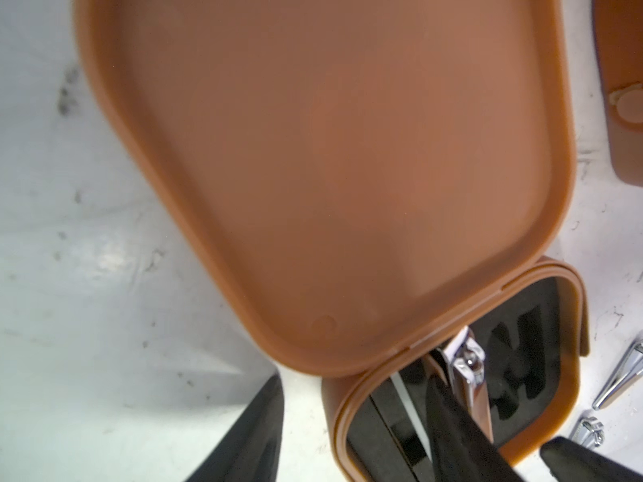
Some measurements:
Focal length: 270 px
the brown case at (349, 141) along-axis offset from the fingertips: 0.9 centimetres
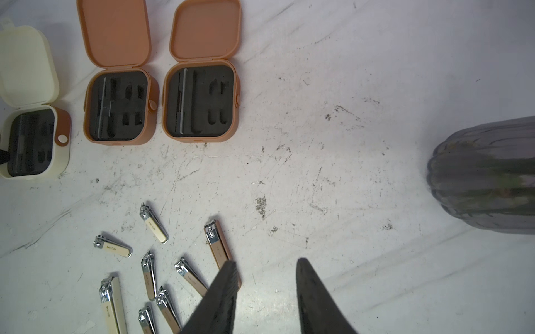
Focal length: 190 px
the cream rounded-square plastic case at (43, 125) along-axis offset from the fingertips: 22.9 centimetres
